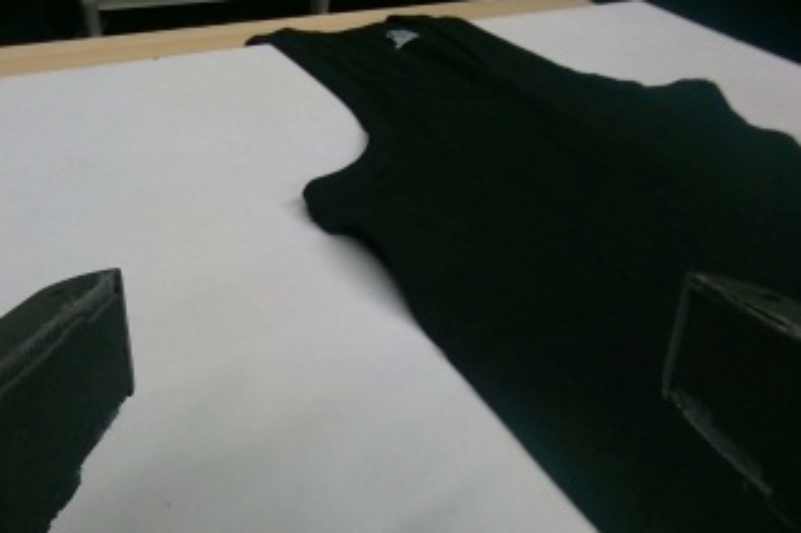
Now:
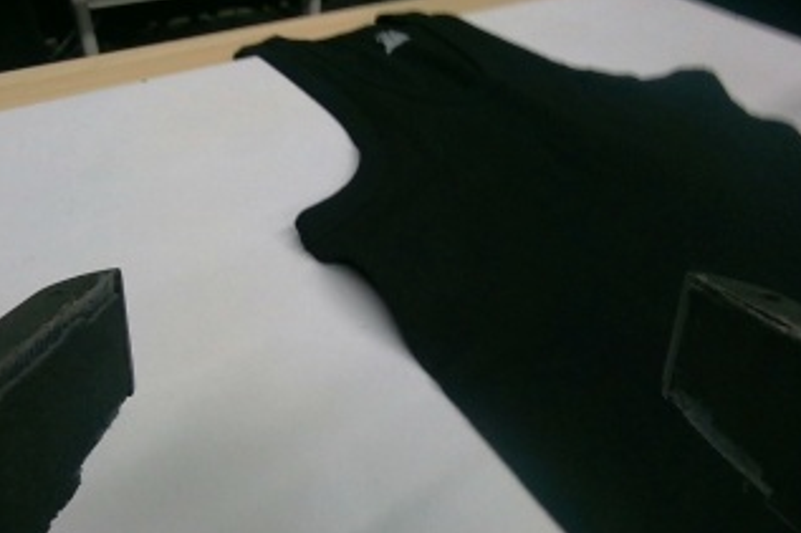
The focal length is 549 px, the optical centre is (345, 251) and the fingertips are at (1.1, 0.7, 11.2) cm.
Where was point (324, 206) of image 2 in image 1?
[332, 180]
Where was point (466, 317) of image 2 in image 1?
[472, 290]
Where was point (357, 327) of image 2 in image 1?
[363, 294]
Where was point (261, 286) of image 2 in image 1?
[267, 251]
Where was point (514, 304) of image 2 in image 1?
[519, 281]
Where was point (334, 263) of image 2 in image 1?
[341, 234]
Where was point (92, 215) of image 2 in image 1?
[100, 176]
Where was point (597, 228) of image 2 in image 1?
[600, 217]
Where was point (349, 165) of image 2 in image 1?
[358, 145]
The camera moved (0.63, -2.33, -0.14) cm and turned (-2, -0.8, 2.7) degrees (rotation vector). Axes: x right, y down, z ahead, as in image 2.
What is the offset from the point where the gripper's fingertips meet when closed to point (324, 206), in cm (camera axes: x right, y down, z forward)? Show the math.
In image 1: (332, 180)
Lens distortion: small
With the camera's turn undone = (332, 180) rotated by (2, 0.8, -2.7) degrees = (336, 161)
Shift in y = 161 - 206 = -45 px
Pixels from centre = 161 - 251 = -90 px
Depth = (focal length * move down - pixels from centre * move ahead) / shift = (549 * (-2.33) - (-90) * (-0.14)) / (-45) = (-1279.17 - 12.6) / (-45) = -1291.77 / (-45) = 28.7 cm
Right of the camera = (x - centre x) * depth / focal length = (324 - 345) * 28.7 / 549 = -1.1 cm
Down from the camera = (y - centre y) * depth / focal length = (206 - 251) * 28.7 / 549 = -2.4 cm
Offset = (right, down, depth) - fingertips = (-1.1, -2.4, 28.7) - (1.1, 0.7, 11.2) = (-2.2, -3.1, 17.5) cm
Between the fingers? no
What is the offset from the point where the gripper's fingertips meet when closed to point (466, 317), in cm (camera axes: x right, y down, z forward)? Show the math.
In image 1: (472, 290)
Lens distortion: small
With the camera's turn undone = (472, 290) rotated by (2, 0.8, -2.7) degrees = (481, 265)
Shift in y = 265 - 317 = -52 px
Pixels from centre = 265 - 251 = 14 px
Depth = (focal length * move down - pixels from centre * move ahead) / shift = (549 * (-2.33) - 14 * (-0.14)) / (-52) = (-1279.17 - (-1.96)) / (-52) = -1277.21 / (-52) = 24.6 cm
Right of the camera = (x - centre x) * depth / focal length = (466 - 345) * 24.6 / 549 = 5.4 cm
Down from the camera = (y - centre y) * depth / focal length = (317 - 251) * 24.6 / 549 = 3.0 cm
Offset = (right, down, depth) - fingertips = (5.4, 3.0, 24.6) - (1.1, 0.7, 11.2) = (4.3, 2.3, 13.4) cm
Between the fingers? no
